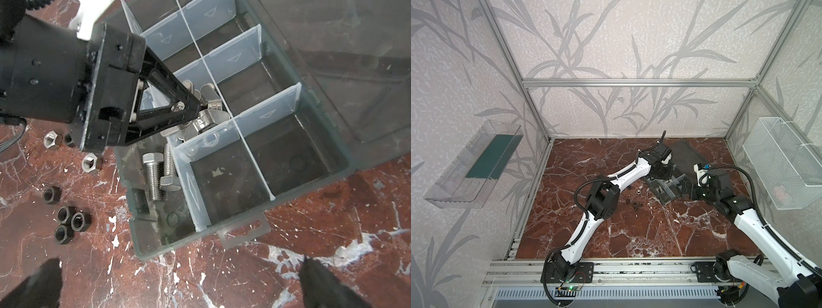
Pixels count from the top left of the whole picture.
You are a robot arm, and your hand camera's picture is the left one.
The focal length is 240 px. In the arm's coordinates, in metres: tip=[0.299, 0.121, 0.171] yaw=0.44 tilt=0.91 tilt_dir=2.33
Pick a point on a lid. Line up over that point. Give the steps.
Lid: at (381, 29)
Where the gripper would land: (237, 249)
Gap right in the image: about 0.168 m
Gap up in the image: about 0.199 m
Image right, in the arm's axes = (cos(yaw), sin(yaw)) = (cos(0.44), sin(0.44)) = (0.905, 0.426)
Image up, in the arm's axes = (-sin(yaw), cos(yaw)) = (-0.426, 0.905)
Move = gap right * image right + gap up * image up = 0.168 * (0.905, 0.426) + 0.199 * (-0.426, 0.905) = (0.067, 0.252) m
Goal = tip + move = (0.299, 0.121) + (0.067, 0.252) = (0.366, 0.373) m
Distance to move = sqrt(0.067^2 + 0.252^2) = 0.261 m
Lined up before moving (within 0.02 m)? 0.261 >= 0.02, so no
